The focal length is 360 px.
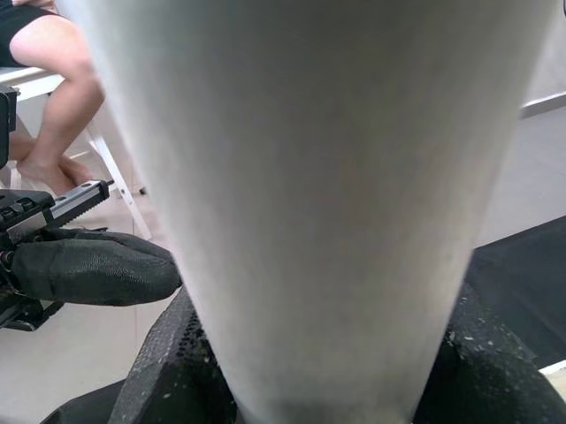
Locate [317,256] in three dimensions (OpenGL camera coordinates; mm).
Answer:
(5, -7, -52)

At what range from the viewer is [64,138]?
95.5cm

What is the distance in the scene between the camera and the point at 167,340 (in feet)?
0.20

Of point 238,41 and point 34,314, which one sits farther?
point 34,314

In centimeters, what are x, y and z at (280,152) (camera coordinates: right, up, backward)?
(0.0, 0.7, -4.4)

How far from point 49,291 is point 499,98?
0.594 ft

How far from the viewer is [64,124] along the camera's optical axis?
3.058 ft

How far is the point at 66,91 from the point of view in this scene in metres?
0.91

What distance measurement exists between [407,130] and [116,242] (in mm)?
165

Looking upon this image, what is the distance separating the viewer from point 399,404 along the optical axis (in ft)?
0.19

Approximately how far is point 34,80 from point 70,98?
0.10 m

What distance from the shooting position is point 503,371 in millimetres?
56

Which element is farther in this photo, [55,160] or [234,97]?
[55,160]

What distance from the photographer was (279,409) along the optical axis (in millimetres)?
58

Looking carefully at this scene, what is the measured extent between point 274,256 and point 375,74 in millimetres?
28

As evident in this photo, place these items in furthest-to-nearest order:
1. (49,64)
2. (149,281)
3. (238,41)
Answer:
(49,64)
(149,281)
(238,41)

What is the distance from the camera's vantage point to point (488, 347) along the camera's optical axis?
2.30 inches

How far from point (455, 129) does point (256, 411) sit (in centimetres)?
5.3

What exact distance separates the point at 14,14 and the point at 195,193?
113.4 cm

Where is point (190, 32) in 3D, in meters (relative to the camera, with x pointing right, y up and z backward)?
(-0.010, 0.019, -0.038)

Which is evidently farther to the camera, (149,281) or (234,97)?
(149,281)

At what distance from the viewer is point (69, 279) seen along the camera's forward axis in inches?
6.14

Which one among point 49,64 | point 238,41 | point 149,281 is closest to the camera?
point 238,41
